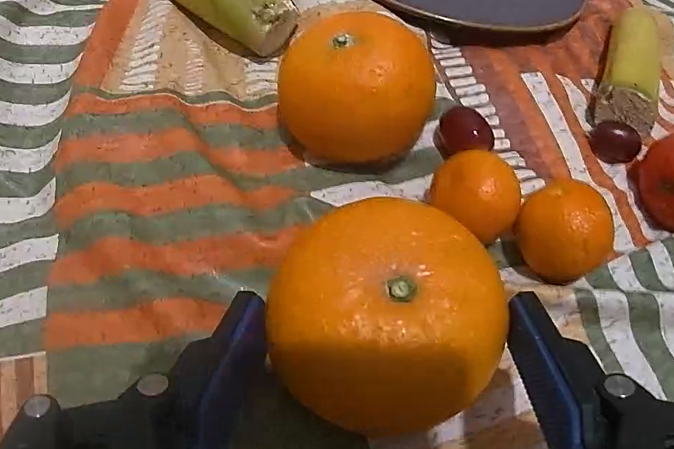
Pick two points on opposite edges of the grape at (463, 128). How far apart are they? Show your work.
Actual size ≈ 2.2 cm
Opposite edges: (435, 132), (489, 126)
Size in pixels = sqrt((489 - 435)^2 + (132 - 126)^2) = 54 px
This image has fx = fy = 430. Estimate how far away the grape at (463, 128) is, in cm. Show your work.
Distance from the camera = focal length * actual size / size in pixels = 430 * 2.2 / 54 = 17.5 cm
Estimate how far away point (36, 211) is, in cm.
13.5
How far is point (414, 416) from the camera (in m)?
0.093
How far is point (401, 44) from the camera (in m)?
0.160
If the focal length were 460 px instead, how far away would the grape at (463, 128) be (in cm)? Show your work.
Distance from the camera = focal length * actual size / size in pixels = 460 * 2.2 / 54 = 18.7 cm
